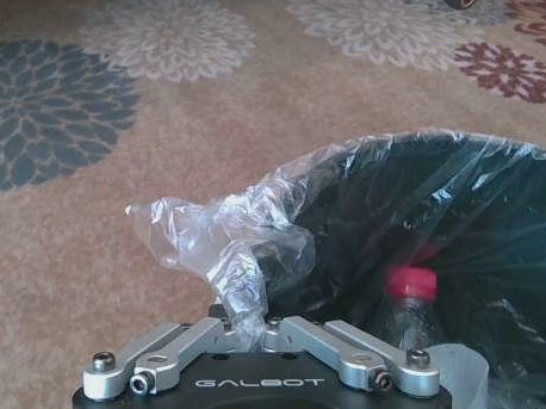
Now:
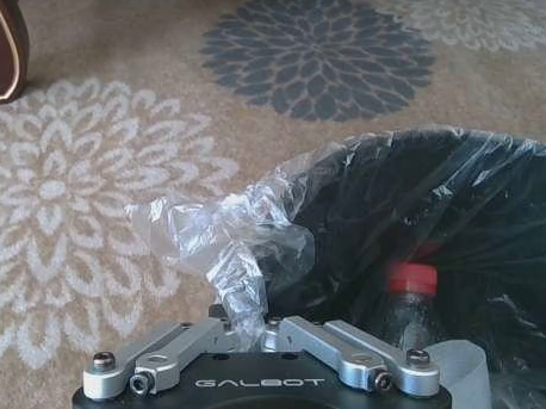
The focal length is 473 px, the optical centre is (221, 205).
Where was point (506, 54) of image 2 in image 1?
[204, 82]
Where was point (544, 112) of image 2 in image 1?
[236, 136]
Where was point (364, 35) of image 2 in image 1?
[69, 80]
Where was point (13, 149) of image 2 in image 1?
out of view
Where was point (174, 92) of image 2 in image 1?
out of view
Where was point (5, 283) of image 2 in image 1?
out of view
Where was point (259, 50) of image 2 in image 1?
out of view
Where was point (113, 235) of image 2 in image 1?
out of view
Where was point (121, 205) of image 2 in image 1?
out of view
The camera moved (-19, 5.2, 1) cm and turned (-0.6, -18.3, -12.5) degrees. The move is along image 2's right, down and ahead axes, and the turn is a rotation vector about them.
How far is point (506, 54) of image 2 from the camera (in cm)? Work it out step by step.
Same point in image 1: (204, 82)
Lens distortion: small
With the camera's turn undone = (204, 82) rotated by (0.6, 18.3, 12.5) degrees = (388, 87)
Parallax in x = 388 - 506 = -118 px
Pixels from centre = 388 - 221 = 167 px
Depth = (focal length * move right - pixels from centre * move ahead) / parallax = (473 * (-19) - 167 * 1) / (-118) = (-8987 - 167) / (-118) = -9154 / (-118) = 77.6 cm
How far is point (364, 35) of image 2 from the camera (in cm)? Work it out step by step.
Same point in image 1: (69, 80)
Lens distortion: small
With the camera's turn undone = (69, 80) rotated by (0.6, 18.3, 12.5) degrees = (253, 67)
Parallax in x = 253 - 364 = -111 px
Pixels from centre = 253 - 221 = 32 px
Depth = (focal length * move right - pixels from centre * move ahead) / parallax = (473 * (-19) - 32 * 1) / (-111) = (-8987 - 32) / (-111) = -9019 / (-111) = 81.3 cm
